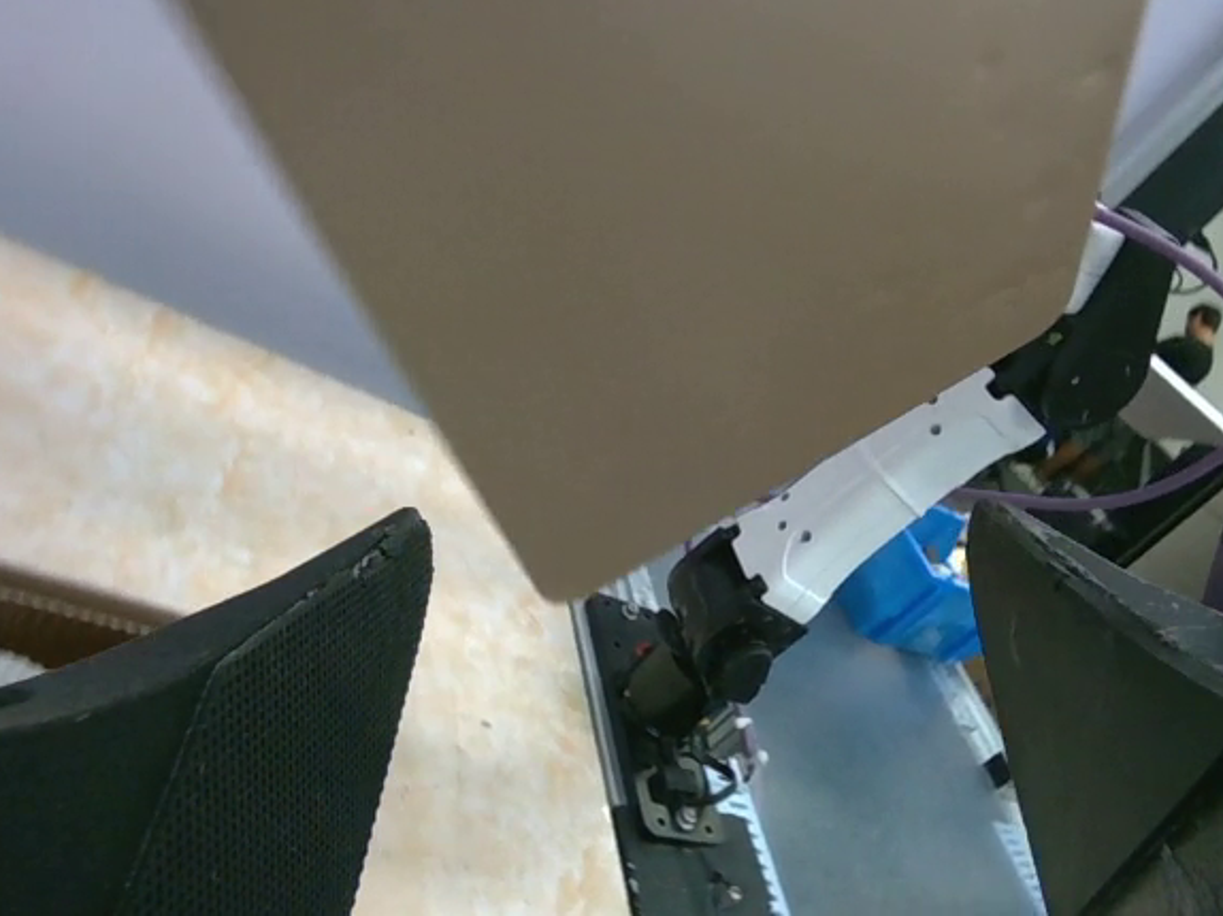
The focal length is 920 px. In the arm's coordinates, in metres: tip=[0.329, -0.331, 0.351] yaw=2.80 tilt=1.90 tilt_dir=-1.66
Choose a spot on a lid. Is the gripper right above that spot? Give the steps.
Lid: pixel (676, 171)
Where the gripper would land: below the picture
Gap right in the picture ≈ -0.027 m
Gap up in the picture ≈ 0.079 m
Picture right, in the arm's axes = (cos(yaw), sin(yaw)) = (cos(2.80), sin(2.80)) = (-0.942, 0.335)
Picture up, in the arm's axes = (-sin(yaw), cos(yaw)) = (-0.335, -0.942)
Move = gap right × picture right + gap up × picture up = -0.027 × (-0.942, 0.335) + 0.079 × (-0.335, -0.942) = (-0.001, -0.083) m
Goal = tip + move = (0.329, -0.331) + (-0.001, -0.083) = (0.328, -0.414) m
Length of the move = √((-0.001)² + (-0.083)²) = 0.083 m
Lined up (within 0.02 m)? 0.083 ≥ 0.02, so no
